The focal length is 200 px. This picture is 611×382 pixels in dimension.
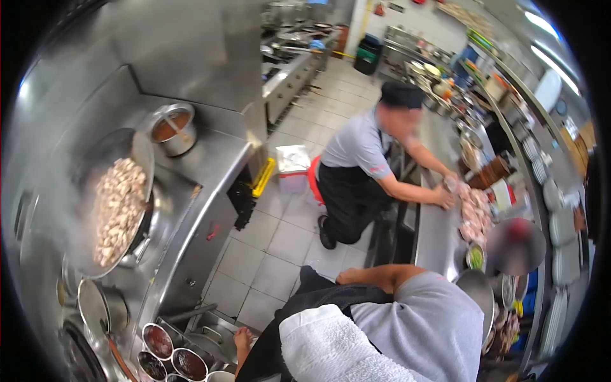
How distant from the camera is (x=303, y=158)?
151.2 centimetres

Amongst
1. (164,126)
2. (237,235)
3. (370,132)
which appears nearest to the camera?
(370,132)

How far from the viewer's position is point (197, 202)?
82.3 cm

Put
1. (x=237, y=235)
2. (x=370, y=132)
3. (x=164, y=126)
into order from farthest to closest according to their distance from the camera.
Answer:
(x=237, y=235), (x=164, y=126), (x=370, y=132)

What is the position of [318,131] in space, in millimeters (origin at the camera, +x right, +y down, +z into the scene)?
(188, -711, 2171)

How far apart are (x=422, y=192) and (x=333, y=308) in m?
0.788

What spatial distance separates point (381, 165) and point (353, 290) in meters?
0.616

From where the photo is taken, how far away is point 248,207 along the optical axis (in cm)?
153.6

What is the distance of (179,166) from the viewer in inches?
36.39

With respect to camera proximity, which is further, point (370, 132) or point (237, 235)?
point (237, 235)

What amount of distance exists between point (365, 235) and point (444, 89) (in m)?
1.633

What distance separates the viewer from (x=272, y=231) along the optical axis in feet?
5.268

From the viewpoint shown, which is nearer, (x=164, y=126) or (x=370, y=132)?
(x=370, y=132)

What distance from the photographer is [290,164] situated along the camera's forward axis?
1.474 metres

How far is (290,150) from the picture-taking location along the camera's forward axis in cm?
150.4

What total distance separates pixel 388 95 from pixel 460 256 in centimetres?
85.2

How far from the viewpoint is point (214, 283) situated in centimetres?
138.3

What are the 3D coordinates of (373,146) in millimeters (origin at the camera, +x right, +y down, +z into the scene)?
(312, -203, 794)

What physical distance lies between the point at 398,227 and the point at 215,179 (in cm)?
108.0

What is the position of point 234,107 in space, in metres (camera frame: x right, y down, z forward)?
(-0.335, -0.427, 0.871)

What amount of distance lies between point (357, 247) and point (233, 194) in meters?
1.121

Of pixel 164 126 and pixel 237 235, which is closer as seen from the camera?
pixel 164 126

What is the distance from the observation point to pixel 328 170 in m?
1.134
